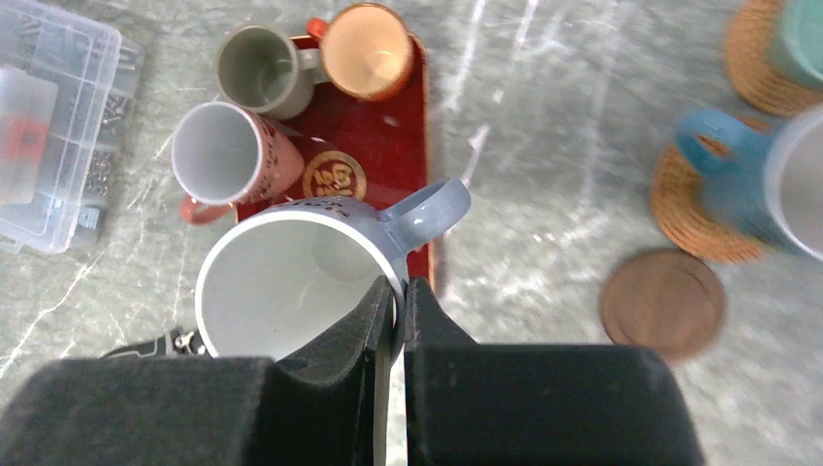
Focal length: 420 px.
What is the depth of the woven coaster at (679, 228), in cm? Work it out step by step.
Physical span ≈ 8.9 cm
Opposite edges: (654, 172), (734, 262)
Span in pixels = √((734 − 654)² + (262 − 172)²) = 120 px
Depth = focal length × physical span ÷ span in pixels = 420 × 8.9 ÷ 120 = 31.1 cm
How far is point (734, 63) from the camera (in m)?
0.306
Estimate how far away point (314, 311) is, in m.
0.188
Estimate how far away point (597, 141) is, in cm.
32.7
